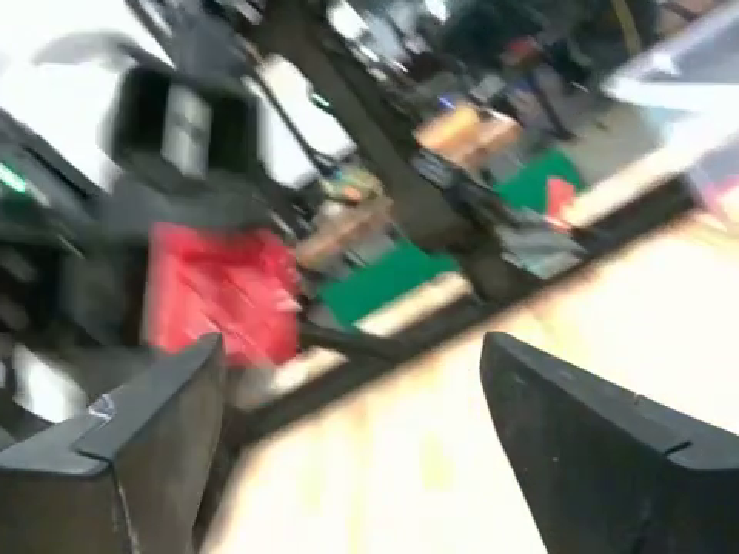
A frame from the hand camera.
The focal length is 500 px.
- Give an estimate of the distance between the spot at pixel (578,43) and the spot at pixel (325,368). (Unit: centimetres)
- My estimate is 372.8cm.
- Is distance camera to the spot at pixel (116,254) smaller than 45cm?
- yes
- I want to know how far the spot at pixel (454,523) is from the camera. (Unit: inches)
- Somewhere near 13.3in.
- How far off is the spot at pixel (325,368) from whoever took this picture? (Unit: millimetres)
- The spot at pixel (325,368) sits about 614mm away.
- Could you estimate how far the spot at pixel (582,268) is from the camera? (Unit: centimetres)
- It's 51.8cm away.
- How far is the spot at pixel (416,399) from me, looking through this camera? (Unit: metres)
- It's roughly 0.498m from the lens.
